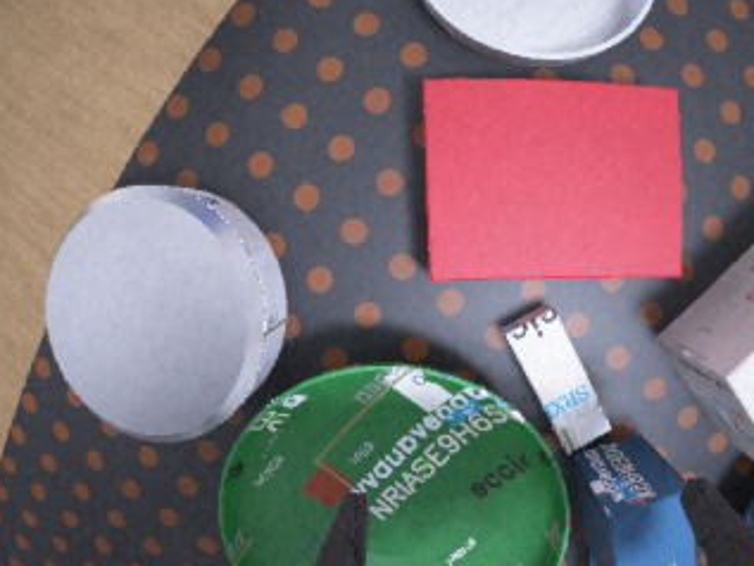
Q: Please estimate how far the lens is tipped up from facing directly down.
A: 8°
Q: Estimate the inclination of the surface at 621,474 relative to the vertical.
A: 0°
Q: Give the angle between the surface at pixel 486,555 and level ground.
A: 30°
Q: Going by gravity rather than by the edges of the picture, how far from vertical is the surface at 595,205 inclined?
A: 90°
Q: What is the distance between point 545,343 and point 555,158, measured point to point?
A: 6.1 cm
